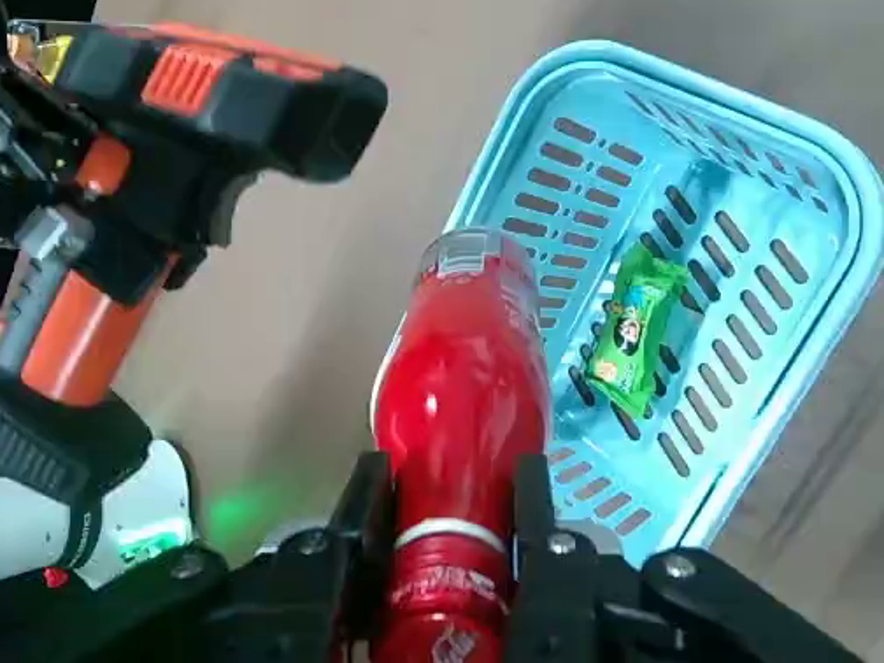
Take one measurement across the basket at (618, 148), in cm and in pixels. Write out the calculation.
True size ≈ 23.2 cm
Edge pixels: (465, 185), (806, 391)
Size in the image = √((806 − 465)² + (391 − 185)²) = 398 px
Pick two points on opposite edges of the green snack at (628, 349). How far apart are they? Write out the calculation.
True size ≈ 11.7 cm
Edge pixels: (613, 400), (658, 258)
Size in the image = √((658 − 613)² + (400 − 258)²) = 149 px
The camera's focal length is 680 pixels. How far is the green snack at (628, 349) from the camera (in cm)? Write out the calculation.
Depth = focal length × true size ÷ size in the image = 680 × 11.7 ÷ 149 = 53.4 cm
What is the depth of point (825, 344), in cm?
32.0
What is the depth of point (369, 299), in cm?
74.1
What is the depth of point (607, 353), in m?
0.535
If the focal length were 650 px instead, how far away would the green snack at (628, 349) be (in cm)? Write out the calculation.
Depth = focal length × true size ÷ size in the image = 650 × 11.7 ÷ 149 = 51.0 cm
